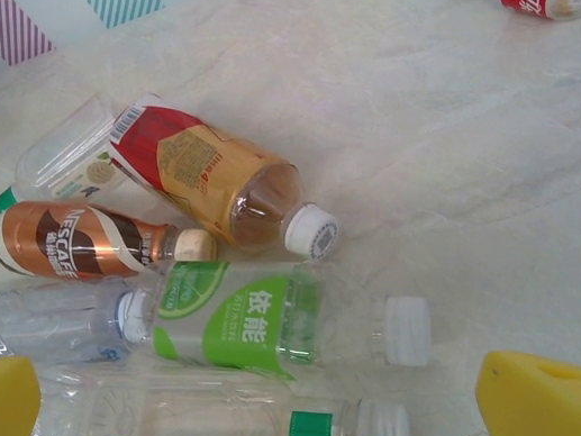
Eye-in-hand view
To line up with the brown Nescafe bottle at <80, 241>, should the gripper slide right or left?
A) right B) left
B
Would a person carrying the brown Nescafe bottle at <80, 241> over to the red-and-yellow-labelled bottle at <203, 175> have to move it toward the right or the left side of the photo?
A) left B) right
B
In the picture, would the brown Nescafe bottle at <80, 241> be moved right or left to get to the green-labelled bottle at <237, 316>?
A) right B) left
A
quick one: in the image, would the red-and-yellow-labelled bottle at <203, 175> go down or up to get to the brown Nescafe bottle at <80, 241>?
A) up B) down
B
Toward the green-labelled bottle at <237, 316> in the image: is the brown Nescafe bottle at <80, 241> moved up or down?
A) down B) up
A
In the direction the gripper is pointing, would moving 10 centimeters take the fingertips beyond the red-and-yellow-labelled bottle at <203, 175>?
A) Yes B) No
B
